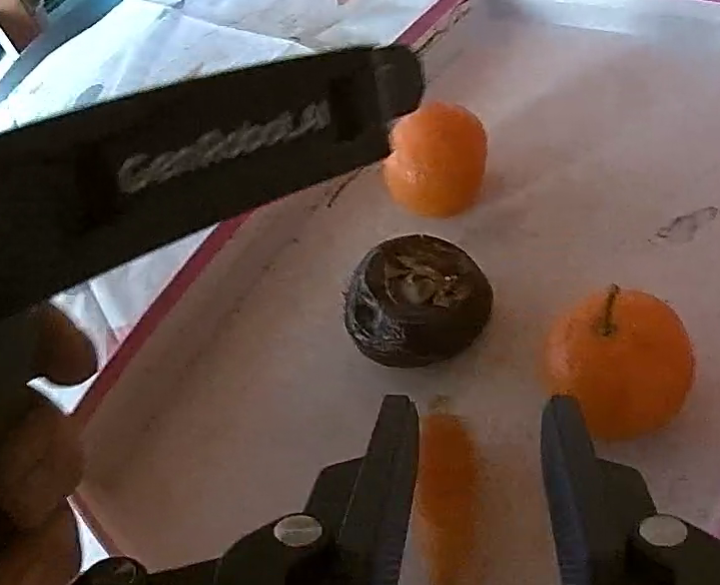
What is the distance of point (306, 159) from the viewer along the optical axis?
0.08m

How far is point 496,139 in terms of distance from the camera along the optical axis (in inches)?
9.40

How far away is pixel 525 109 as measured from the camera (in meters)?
0.24

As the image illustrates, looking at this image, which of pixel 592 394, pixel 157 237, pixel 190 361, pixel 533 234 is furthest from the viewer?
pixel 190 361

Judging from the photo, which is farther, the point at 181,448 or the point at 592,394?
the point at 181,448

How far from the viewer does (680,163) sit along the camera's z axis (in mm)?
195

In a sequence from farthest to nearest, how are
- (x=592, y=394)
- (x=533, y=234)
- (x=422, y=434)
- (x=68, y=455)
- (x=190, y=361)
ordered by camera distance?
1. (x=190, y=361)
2. (x=533, y=234)
3. (x=422, y=434)
4. (x=592, y=394)
5. (x=68, y=455)

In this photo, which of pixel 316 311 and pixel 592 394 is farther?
pixel 316 311

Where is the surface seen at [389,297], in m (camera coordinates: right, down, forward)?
(0.008, 0.001, 0.181)

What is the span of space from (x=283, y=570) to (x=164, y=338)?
159 millimetres

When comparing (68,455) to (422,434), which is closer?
(68,455)

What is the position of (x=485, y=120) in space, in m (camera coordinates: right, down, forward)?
(0.051, -0.072, 0.248)

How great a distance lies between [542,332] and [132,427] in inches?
5.96

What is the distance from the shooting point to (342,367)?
20.4 centimetres

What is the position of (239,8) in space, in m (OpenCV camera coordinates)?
(-0.106, -0.227, 0.461)

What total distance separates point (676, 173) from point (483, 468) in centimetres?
12.3

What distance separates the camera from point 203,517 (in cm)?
19.2

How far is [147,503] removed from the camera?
203 mm

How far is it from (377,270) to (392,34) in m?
0.19

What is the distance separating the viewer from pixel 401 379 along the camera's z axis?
19.2 centimetres

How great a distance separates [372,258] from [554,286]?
2.31 inches

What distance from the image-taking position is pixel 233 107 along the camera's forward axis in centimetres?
7.5

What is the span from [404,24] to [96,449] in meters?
0.27
